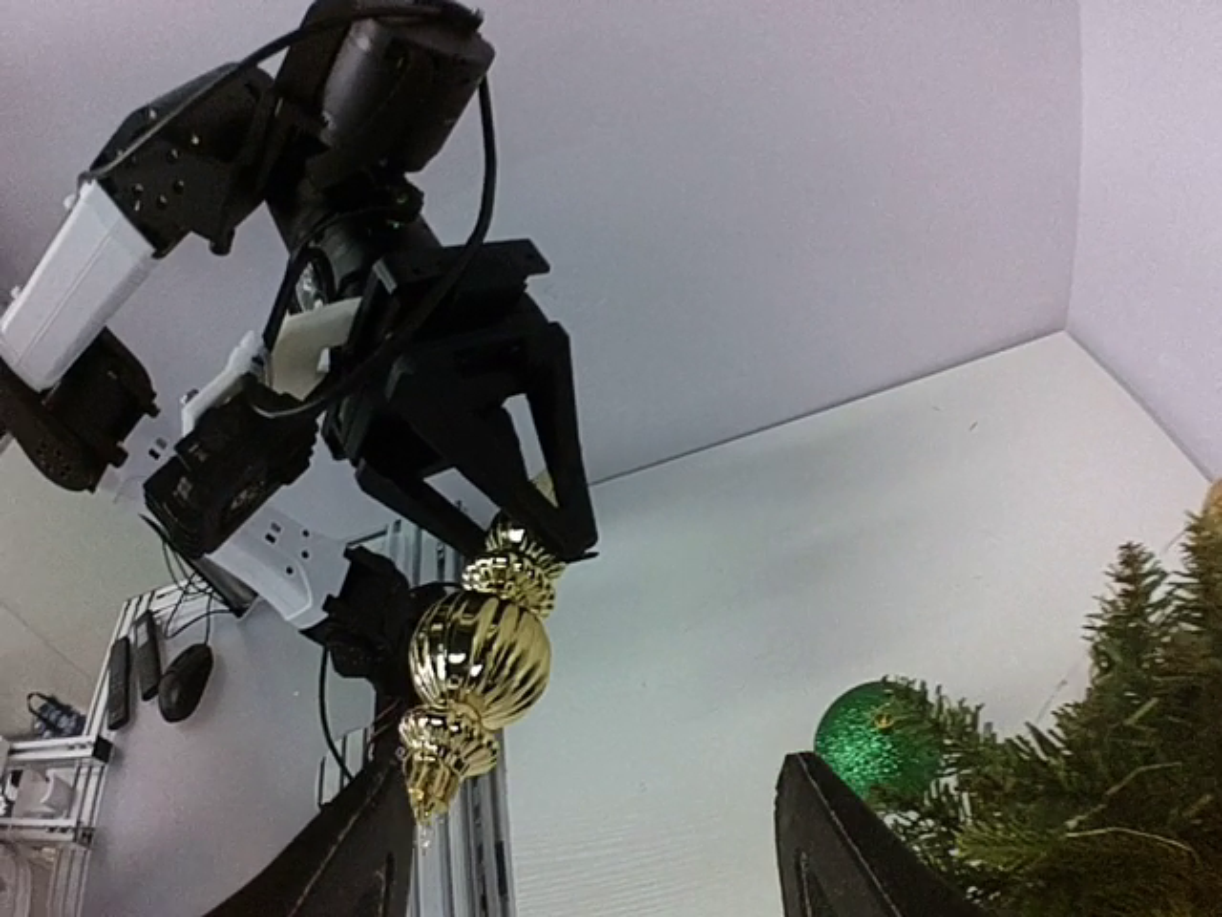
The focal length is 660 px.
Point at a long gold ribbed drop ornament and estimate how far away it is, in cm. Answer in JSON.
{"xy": [482, 650], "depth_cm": 16.2}
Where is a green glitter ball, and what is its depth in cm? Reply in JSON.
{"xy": [871, 755], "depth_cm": 29.9}
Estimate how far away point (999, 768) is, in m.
0.153
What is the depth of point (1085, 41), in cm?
41.4
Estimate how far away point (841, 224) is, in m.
0.537
